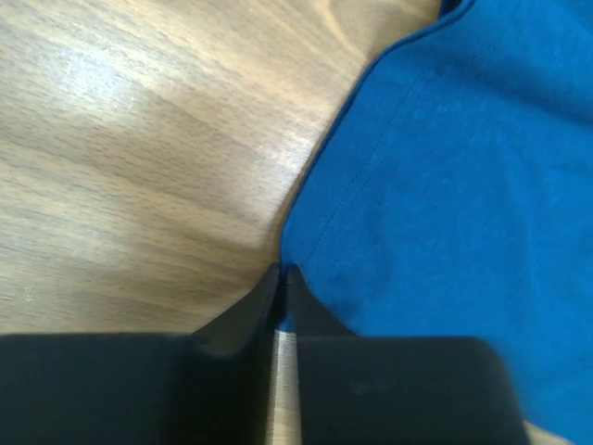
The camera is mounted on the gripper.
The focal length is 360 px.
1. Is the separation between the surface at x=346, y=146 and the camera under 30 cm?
Yes
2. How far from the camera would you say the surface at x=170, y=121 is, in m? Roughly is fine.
0.13 m
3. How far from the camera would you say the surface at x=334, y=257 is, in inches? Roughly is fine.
6 in
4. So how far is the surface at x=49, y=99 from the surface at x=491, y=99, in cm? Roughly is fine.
18 cm
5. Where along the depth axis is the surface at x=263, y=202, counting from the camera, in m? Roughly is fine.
0.14 m
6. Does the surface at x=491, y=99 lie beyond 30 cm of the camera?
No
